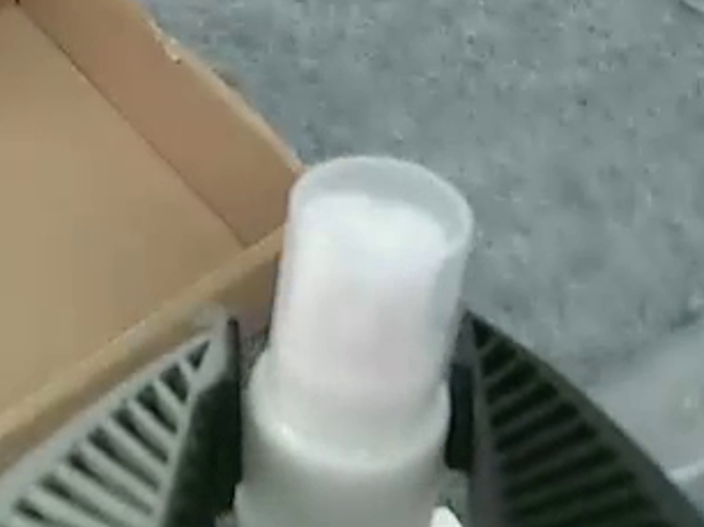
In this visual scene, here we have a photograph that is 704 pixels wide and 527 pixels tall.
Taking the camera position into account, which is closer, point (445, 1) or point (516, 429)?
point (516, 429)

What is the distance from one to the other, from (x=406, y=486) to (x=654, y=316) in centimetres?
30.2

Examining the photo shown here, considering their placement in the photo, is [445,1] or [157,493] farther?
[445,1]

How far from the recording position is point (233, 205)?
1.302ft

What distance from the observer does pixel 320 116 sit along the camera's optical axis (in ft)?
1.402

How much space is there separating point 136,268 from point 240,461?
27.4 centimetres

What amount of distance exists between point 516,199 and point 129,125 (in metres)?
0.161

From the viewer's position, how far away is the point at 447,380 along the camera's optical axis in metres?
0.125

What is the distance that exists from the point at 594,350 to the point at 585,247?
4.6cm

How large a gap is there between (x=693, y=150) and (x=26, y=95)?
0.936 feet

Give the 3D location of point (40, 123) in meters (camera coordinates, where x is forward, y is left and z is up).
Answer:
(0.416, 0.125, 0.056)

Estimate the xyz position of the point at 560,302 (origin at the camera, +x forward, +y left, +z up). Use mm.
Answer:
(401, -80, -15)

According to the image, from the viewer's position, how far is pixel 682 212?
1.423 feet

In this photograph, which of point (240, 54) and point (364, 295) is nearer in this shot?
point (364, 295)

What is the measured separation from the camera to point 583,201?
428mm

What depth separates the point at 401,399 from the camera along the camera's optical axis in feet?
0.389

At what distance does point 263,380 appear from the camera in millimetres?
124

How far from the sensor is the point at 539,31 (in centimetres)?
47.5

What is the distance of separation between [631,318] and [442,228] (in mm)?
307

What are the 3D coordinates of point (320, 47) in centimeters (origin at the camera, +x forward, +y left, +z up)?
(44.6, 1.4, 9.4)

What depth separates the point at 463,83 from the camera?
1.475 ft
